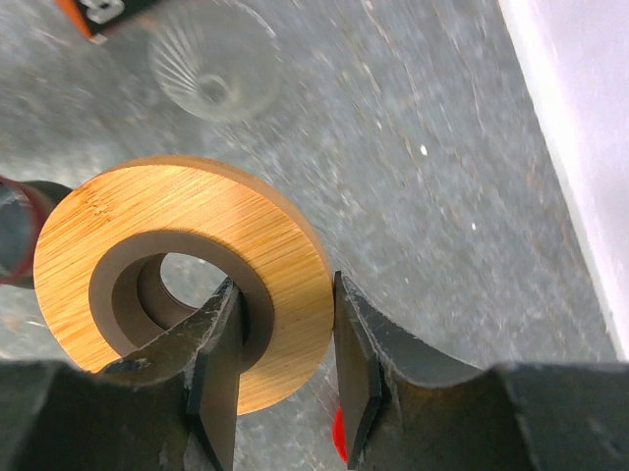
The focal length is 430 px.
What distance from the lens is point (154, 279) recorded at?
159mm

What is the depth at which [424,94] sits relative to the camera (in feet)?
1.48

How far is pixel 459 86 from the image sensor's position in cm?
46.1

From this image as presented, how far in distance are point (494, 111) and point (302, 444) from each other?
40.2 centimetres

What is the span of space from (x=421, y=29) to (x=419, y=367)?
17.98 inches

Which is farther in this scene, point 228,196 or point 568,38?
point 568,38

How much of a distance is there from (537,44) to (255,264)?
1.605 feet

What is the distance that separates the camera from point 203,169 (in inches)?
4.95

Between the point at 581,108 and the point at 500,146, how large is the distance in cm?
9.3

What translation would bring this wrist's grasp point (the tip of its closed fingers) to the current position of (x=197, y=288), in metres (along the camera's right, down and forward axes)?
(-0.099, 0.032, 0.234)

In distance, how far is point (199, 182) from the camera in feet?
0.41

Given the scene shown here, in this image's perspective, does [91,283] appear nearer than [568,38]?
Yes

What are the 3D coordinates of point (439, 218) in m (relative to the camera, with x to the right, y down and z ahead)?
(0.131, -0.018, 0.451)

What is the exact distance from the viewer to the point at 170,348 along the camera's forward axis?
0.271ft

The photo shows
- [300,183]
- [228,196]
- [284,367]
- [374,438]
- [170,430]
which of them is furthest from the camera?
[300,183]

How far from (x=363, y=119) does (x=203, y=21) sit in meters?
0.18

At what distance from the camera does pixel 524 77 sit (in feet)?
1.59

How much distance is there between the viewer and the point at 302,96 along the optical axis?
0.41m

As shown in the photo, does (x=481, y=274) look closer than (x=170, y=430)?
No

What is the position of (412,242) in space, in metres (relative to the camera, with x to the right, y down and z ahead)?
(0.100, 0.008, 0.442)

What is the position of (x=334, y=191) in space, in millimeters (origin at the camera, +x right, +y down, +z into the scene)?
(19, -43, 420)

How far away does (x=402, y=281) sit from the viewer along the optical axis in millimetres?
438

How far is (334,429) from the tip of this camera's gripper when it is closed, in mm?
291

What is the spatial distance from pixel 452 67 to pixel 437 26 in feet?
0.15

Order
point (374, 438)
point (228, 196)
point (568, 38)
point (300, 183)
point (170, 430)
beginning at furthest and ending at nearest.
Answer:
point (568, 38) > point (300, 183) > point (228, 196) > point (374, 438) > point (170, 430)

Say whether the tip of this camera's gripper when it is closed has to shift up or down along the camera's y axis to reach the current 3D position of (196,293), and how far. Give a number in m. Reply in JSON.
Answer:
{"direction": "down", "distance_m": 0.036}

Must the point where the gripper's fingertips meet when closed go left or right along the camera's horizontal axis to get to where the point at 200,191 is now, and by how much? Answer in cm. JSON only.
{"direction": "left", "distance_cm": 2.5}
